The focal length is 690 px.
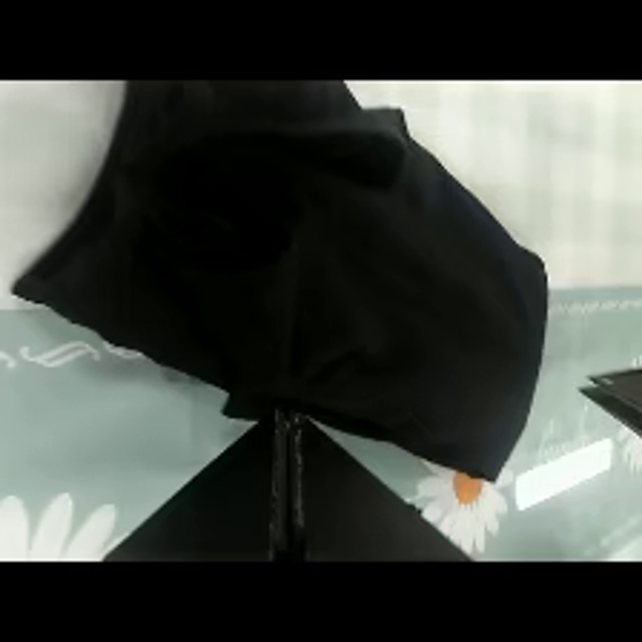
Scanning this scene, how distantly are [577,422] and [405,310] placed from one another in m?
0.254

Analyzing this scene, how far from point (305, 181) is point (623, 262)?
0.404 metres

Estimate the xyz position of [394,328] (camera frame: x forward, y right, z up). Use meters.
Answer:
(0.410, 0.056, 0.002)

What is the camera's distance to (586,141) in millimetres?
580

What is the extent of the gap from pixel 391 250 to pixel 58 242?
0.654 feet

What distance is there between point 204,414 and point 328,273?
105 mm

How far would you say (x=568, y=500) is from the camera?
1.893ft

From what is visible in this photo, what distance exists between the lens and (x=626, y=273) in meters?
0.640

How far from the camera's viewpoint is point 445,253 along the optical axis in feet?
1.440

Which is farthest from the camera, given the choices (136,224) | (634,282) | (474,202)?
(634,282)

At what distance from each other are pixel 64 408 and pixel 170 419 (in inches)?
1.98

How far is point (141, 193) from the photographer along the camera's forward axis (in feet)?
0.964

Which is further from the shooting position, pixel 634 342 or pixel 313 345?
pixel 634 342

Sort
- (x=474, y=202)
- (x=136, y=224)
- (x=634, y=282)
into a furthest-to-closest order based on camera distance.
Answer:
(x=634, y=282), (x=474, y=202), (x=136, y=224)

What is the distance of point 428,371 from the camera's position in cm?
43.4

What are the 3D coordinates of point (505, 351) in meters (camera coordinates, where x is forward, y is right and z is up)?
(0.494, 0.148, -0.014)

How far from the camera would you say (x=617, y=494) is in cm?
64.2

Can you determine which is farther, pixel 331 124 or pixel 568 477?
pixel 568 477

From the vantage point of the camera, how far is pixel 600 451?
615 millimetres

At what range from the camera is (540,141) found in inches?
20.75

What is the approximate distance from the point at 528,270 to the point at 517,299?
0.028 meters

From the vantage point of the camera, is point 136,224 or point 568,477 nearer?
point 136,224

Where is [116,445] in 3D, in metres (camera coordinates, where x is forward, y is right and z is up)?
(0.292, -0.078, -0.048)
